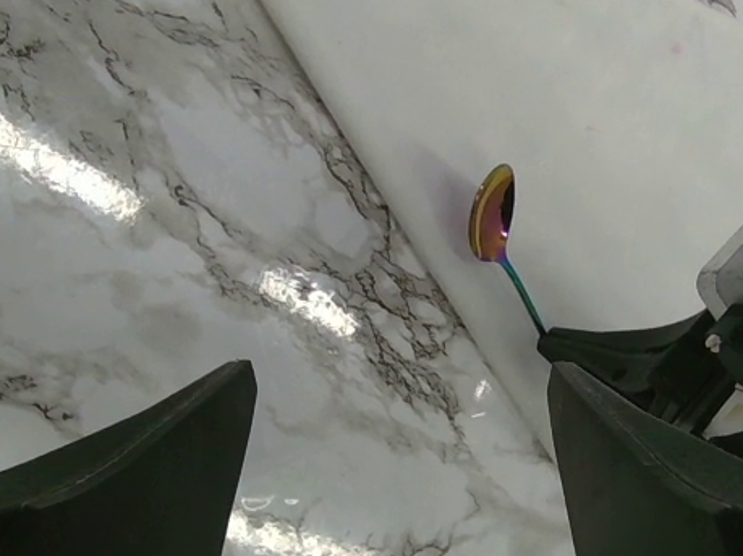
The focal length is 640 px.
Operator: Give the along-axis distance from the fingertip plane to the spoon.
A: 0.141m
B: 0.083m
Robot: A: 0.141m
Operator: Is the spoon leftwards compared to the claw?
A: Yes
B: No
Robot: B: No
